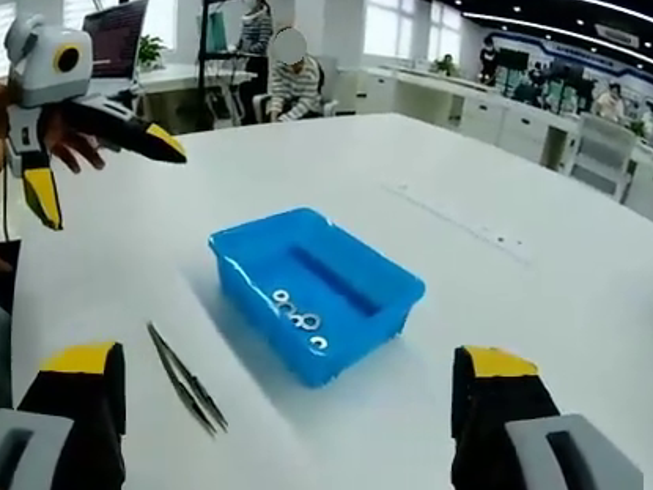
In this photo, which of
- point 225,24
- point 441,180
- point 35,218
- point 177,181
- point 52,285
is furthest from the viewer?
point 225,24

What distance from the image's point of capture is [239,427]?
201mm

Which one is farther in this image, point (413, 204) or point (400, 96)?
point (400, 96)

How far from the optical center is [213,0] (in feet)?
4.988

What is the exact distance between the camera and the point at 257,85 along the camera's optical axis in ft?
7.545

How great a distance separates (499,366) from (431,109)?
3.737 metres

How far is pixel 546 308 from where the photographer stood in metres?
0.329

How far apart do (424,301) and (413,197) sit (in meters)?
0.258

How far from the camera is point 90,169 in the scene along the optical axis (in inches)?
20.55

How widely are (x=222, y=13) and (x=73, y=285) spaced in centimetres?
208.0

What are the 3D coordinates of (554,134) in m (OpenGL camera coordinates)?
(1.906, 0.816, -2.154)

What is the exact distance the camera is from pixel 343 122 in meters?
0.988

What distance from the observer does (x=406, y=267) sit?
0.384 m

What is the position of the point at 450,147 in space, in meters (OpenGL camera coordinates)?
(0.358, 0.266, -0.870)

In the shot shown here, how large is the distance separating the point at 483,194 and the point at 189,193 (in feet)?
1.763

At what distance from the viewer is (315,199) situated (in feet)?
1.664

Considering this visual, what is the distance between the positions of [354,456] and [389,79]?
3.348m

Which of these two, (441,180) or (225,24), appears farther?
(225,24)

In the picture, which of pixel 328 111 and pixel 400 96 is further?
pixel 400 96

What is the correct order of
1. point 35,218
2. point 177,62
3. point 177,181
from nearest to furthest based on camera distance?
point 35,218
point 177,181
point 177,62

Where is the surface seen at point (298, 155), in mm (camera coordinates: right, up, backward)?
(-58, 186, -673)

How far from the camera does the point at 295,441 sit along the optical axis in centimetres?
19.8

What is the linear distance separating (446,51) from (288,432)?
662.9cm
